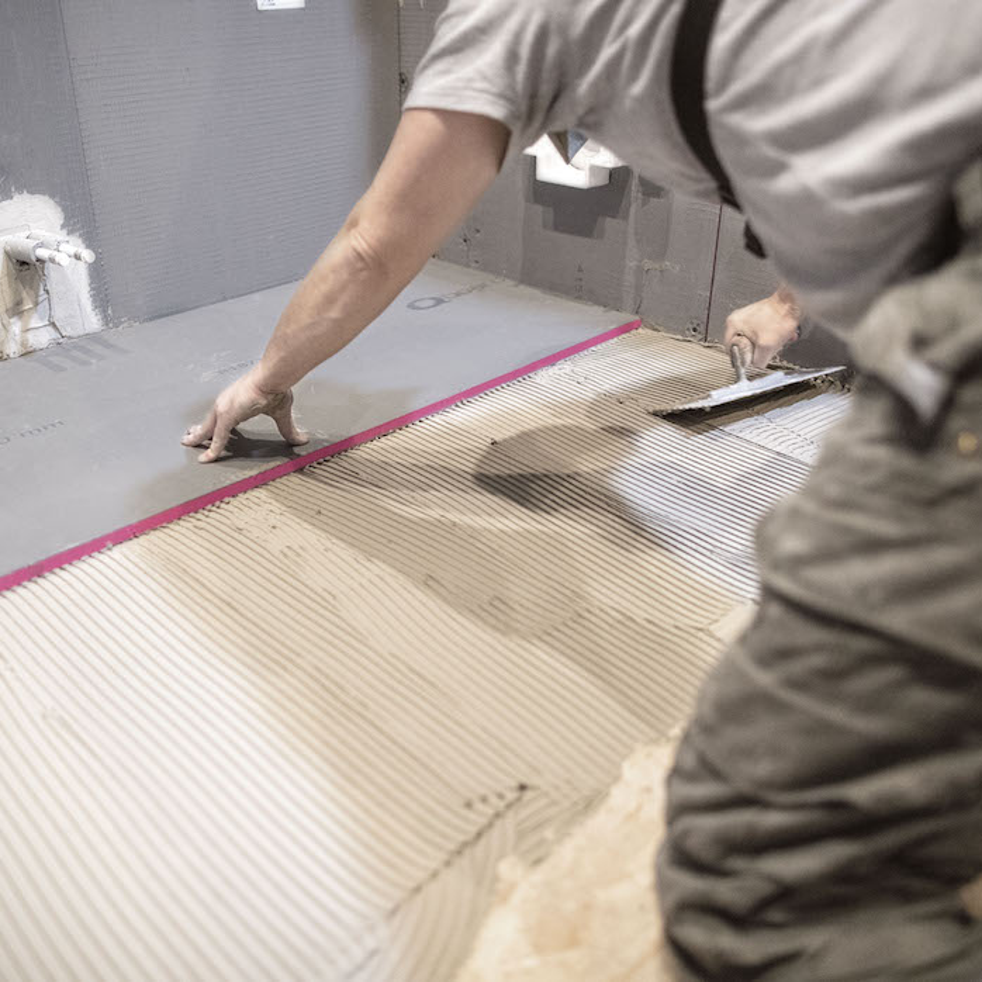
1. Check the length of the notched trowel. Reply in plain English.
My estimate is 0.26 m.
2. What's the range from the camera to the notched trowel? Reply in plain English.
Maybe 1.53 m.
